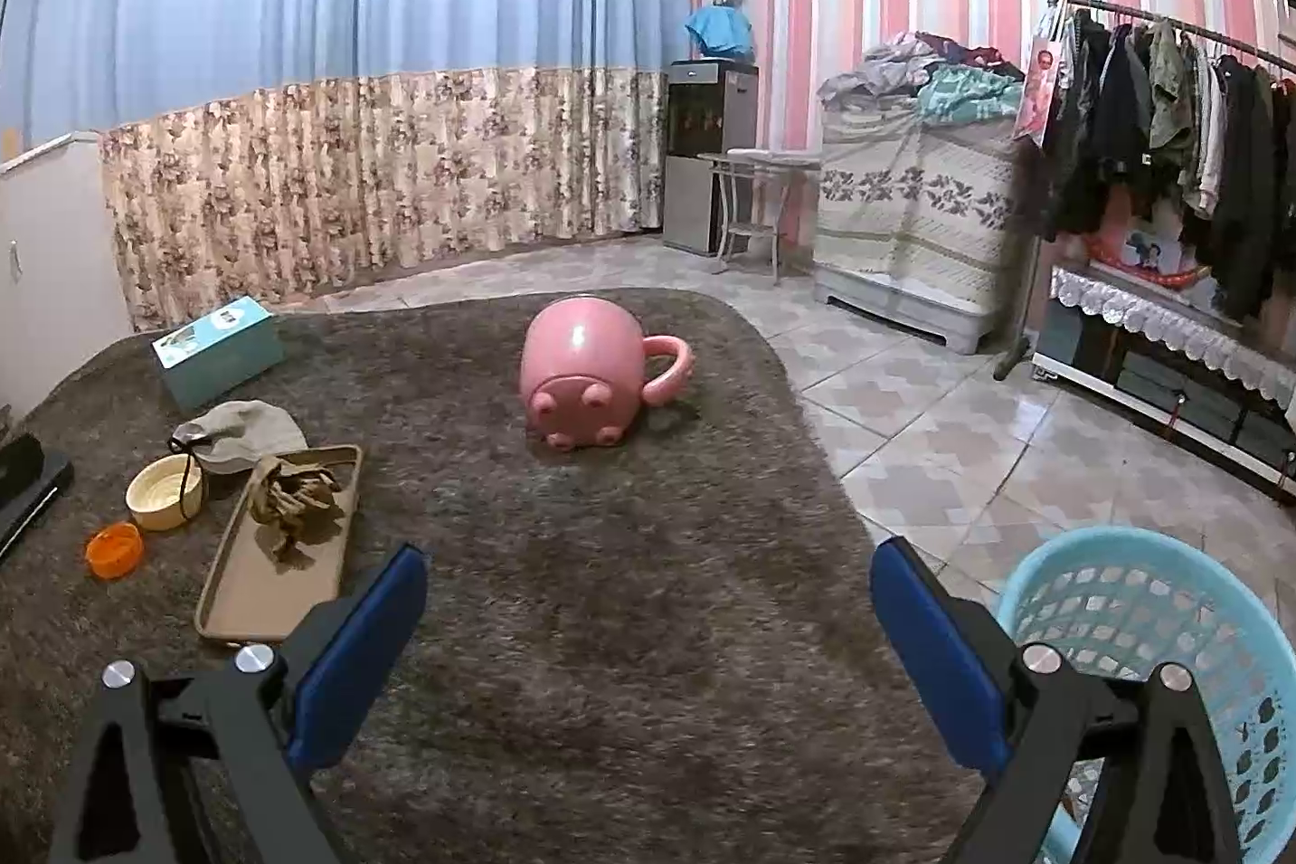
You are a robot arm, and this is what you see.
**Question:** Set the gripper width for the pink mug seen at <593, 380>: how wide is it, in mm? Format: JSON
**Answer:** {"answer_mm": 83}

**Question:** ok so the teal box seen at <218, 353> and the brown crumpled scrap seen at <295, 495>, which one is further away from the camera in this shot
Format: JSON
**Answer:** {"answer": "teal box"}

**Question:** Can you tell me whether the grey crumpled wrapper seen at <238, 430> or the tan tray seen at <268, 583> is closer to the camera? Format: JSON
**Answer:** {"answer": "tan tray"}

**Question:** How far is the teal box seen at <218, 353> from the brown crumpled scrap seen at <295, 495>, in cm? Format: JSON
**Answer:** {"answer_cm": 22.5}

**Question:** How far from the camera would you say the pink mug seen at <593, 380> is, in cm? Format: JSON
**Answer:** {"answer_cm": 30.6}

